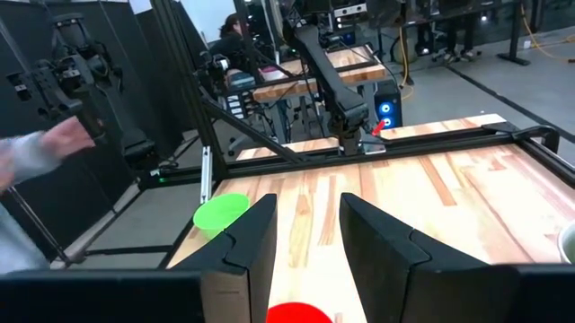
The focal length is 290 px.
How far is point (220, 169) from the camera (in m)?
0.826
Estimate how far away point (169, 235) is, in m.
2.356
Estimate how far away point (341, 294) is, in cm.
41.9
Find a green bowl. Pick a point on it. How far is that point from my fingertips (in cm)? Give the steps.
Where the fingertips would meet: pixel (315, 211), depth ≈ 10.9 cm
Green bowl: pixel (222, 210), depth ≈ 63.7 cm
Forward = object depth − fingertip depth = 63.7 − 10.9 = 52.8 cm
Right of the fingertips ≈ -15.2 cm
Down from the fingertips ≈ 8.8 cm
Straight-line distance = √(forward² + right² + down²) = √(52.8² + (-15.2)² + 8.8²) = 55.6 cm
